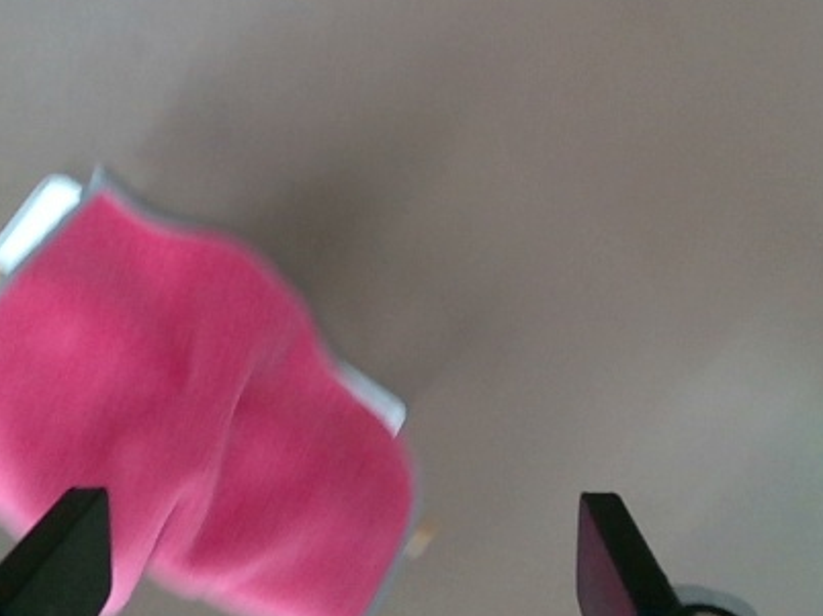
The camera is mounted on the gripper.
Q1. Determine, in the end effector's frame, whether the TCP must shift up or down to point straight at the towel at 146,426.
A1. down

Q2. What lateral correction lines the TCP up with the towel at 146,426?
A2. left: 8.5cm

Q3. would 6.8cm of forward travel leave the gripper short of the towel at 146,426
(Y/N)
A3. Y

